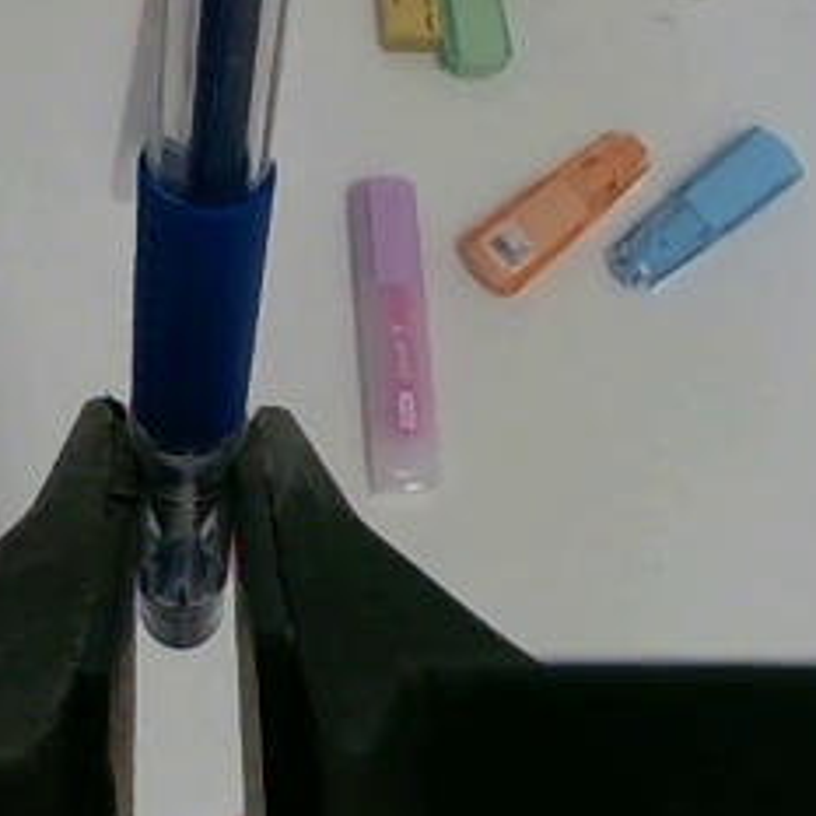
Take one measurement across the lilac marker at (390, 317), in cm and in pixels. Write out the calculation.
Actual span ≈ 11.5 cm
Edges: (378, 179), (406, 493)
Apparent span = √((406 − 378)² + (493 − 179)²) = 315 px
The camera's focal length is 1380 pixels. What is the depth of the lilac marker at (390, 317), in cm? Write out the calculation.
Distance from the camera = focal length × actual span ÷ apparent span = 1380 × 11.5 ÷ 315 = 50.4 cm
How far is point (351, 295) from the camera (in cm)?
50.5
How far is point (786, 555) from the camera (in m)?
0.472
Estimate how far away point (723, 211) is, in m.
0.511
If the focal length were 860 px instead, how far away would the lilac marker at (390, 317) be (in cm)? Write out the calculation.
Distance from the camera = focal length × actual span ÷ apparent span = 860 × 11.5 ÷ 315 = 31.4 cm
